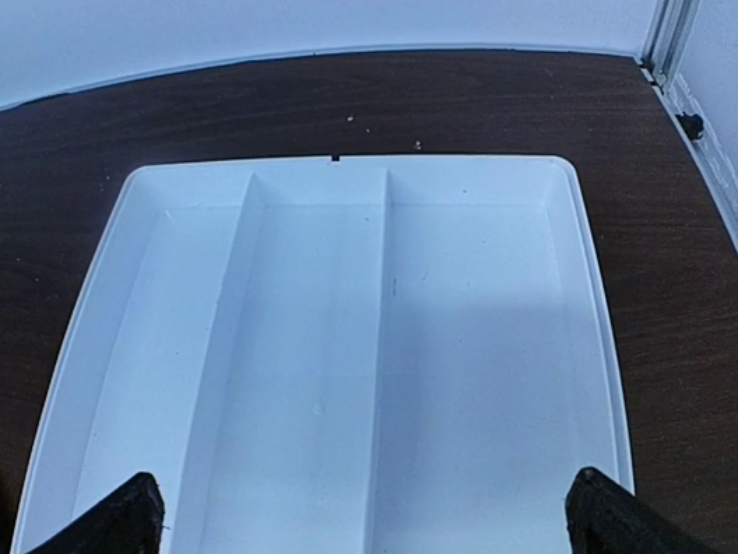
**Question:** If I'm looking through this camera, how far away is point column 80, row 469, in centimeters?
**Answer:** 21.0 centimeters

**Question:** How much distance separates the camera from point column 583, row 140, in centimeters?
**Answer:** 31.8 centimeters

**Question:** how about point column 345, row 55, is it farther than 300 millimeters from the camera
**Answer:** Yes

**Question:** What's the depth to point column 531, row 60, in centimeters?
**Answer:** 37.4 centimeters

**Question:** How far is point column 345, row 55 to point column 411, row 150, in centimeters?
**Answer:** 14.2 centimeters

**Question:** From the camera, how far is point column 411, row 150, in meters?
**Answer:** 0.321 meters

